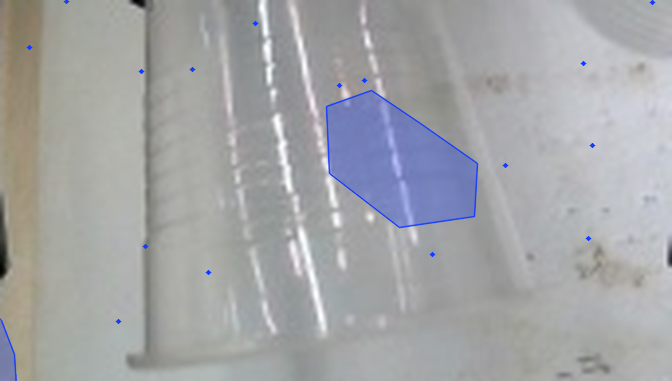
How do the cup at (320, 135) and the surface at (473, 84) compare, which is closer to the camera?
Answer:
the cup at (320, 135)
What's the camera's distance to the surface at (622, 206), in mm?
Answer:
287 millimeters
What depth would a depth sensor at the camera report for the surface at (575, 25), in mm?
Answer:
316 millimeters
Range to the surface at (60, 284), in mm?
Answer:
258 millimeters
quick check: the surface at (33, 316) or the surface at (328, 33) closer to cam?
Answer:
the surface at (328, 33)
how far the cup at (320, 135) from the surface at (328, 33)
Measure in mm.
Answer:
18 millimeters
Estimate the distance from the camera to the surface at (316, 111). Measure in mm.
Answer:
128 millimeters
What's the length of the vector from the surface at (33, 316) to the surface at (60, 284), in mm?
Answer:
12 millimeters
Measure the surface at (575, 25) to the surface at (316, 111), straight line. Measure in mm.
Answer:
213 millimeters
